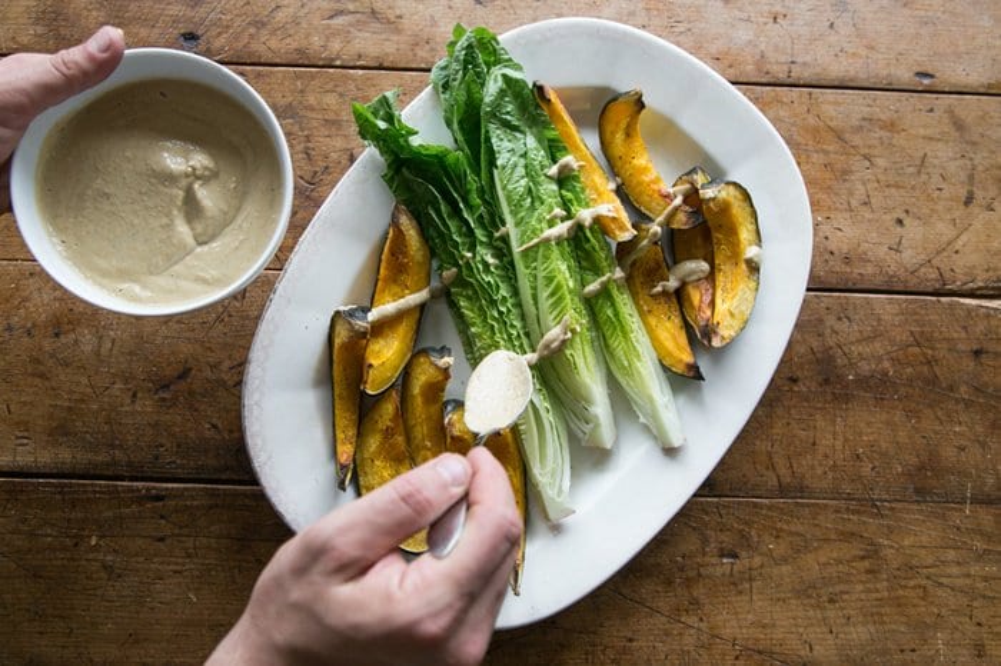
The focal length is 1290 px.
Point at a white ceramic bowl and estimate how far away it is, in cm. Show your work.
Pixel: (119, 77)
Opposite edges: (36, 255), (256, 92)
Size in pixels = √((256 - 36)² + (255 - 92)²) = 274 px
Physical size ≈ 12.3 cm
Depth = focal length × physical size / size in pixels = 1290 × 12.3 / 274 = 57.9 cm
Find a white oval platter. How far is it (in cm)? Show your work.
Pixel: (634, 460)
Opposite edges: (282, 512), (780, 139)
Size in pixels = √((780 - 282)² + (512 - 139)²) = 622 px
Physical size ≈ 31.9 cm
Depth = focal length × physical size / size in pixels = 1290 × 31.9 / 622 = 66.2 cm
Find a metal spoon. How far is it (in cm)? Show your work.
Pixel: (494, 415)
Opposite edges: (431, 552), (565, 317)
Size in pixels = √((565 - 431)² + (552 - 317)²) = 271 px
Physical size ≈ 13.1 cm
Depth = focal length × physical size / size in pixels = 1290 × 13.1 / 271 = 62.4 cm
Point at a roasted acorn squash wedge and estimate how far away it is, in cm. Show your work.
Pixel: (504, 458)
Opposite edges: (461, 400), (519, 592)
Size in pixels = √((519 - 461)² + (592 - 400)²) = 201 px
Physical size ≈ 10.1 cm
Depth = focal length × physical size / size in pixels = 1290 × 10.1 / 201 = 64.8 cm
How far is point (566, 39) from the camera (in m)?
0.660
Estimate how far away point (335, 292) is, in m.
0.650
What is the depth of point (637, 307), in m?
0.669
